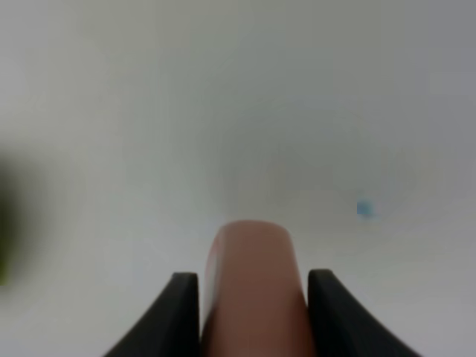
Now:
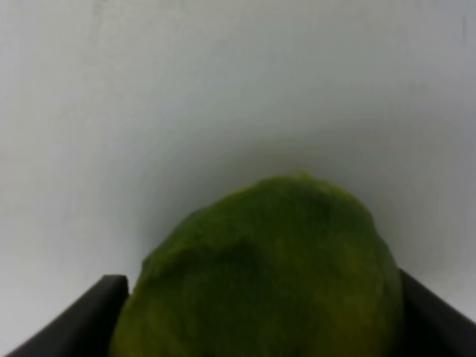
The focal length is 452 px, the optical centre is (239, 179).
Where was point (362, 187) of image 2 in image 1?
[13, 204]
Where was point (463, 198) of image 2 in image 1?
[67, 227]
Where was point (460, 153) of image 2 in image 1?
[68, 203]
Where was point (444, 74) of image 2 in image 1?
[65, 159]
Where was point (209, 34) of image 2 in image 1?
out of view
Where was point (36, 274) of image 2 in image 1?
out of view
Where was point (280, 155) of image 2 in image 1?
out of view
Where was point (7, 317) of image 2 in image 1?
out of view
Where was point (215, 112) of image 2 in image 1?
out of view
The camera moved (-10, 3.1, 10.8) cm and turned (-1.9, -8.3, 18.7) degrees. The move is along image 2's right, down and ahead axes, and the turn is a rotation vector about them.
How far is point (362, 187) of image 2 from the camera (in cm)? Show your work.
In image 1: (13, 204)
Lens distortion: small
With the camera's turn undone = (13, 204) rotated by (1.9, 8.3, -18.7) degrees = (105, 245)
Disparity in x = 105 - 362 = -257 px
Pixels from centre = 105 - 239 = -134 px
Depth = (focal length * move right - pixels from centre * move ahead) / disparity = (452 * (-10) - (-134) * 10.8) / (-257) = (-4520 - (-1447.2)) / (-257) = -3072.8 / (-257) = 12.0 cm
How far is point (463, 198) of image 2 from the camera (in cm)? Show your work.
In image 1: (67, 227)
Lens distortion: small
With the camera's turn undone = (67, 227) rotated by (1.9, 8.3, -18.7) degrees = (159, 250)
Disparity in x = 159 - 463 = -304 px
Pixels from centre = 159 - 239 = -80 px
Depth = (focal length * move right - pixels from centre * move ahead) / disparity = (452 * (-10) - (-80) * 10.8) / (-304) = (-4520 - (-864)) / (-304) = -3656 / (-304) = 12.0 cm
